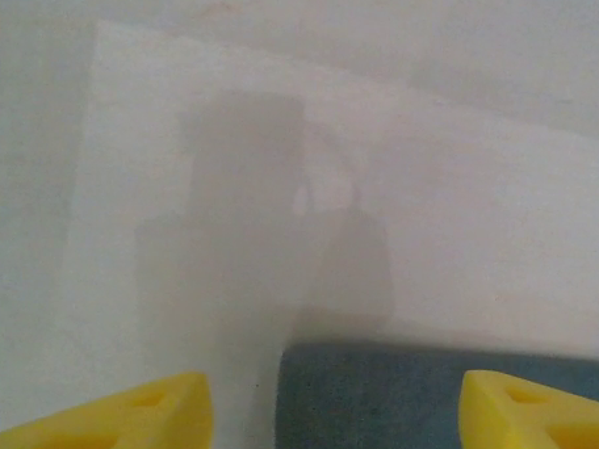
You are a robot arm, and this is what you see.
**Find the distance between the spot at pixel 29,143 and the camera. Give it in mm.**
120mm

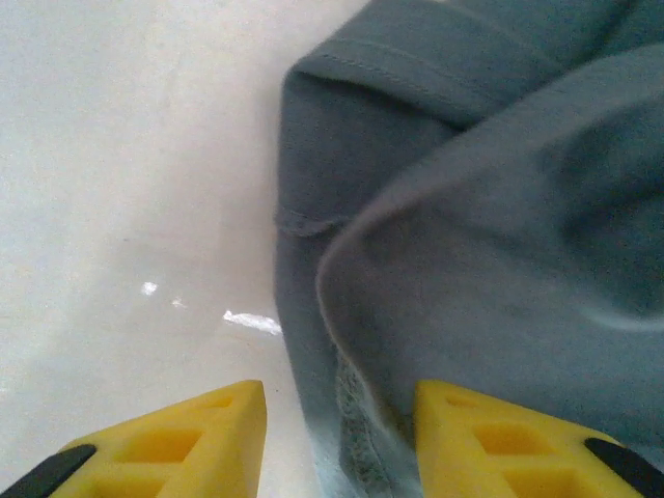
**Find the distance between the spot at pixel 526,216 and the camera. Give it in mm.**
103mm

